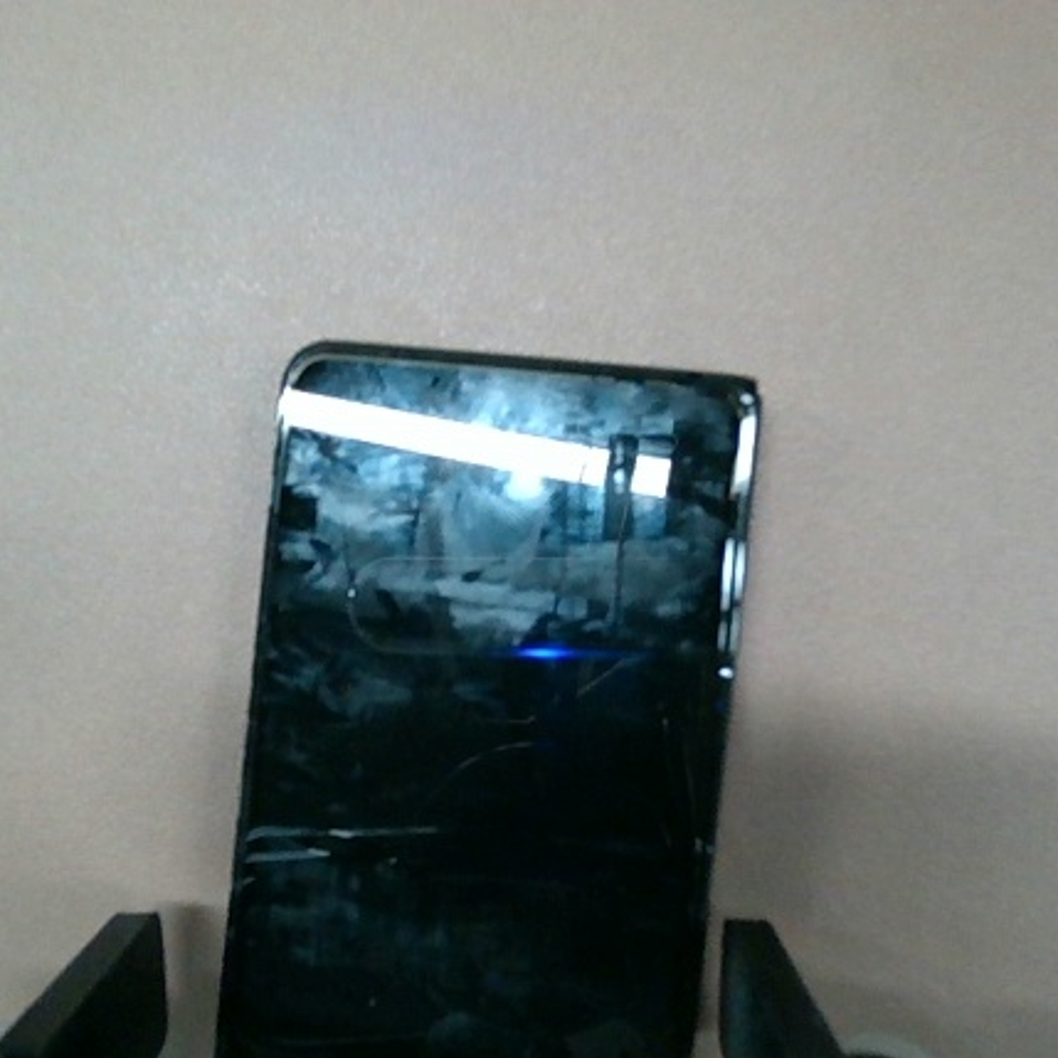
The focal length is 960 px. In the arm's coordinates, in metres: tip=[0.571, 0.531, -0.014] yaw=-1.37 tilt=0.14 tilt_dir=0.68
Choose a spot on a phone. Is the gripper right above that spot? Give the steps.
Phone: pixel (482, 787)
Where the gripper would land: (451, 943)
Gap right in the picture: about 0.007 m
Gap up in the picture: about 0.031 m
Picture right, in the arm's axes = (cos(yaw), sin(yaw)) = (cos(-1.37), sin(-1.37)) = (0.199, -0.980)
Picture up, in the arm's axes = (-sin(yaw), cos(yaw)) = (0.980, 0.199)
Move = gap right * picture right + gap up * picture up = 0.007 * (0.199, -0.980) + 0.031 * (0.980, 0.199) = (0.032, -0.001) m
Target = tip + move = (0.571, 0.531) + (0.032, -0.001) = (0.603, 0.530) m
Length of the move = sqrt(0.032^2 + (-0.001)^2) = 0.032 m
Lined up (within 0.02 m)? 0.032 >= 0.02, so no
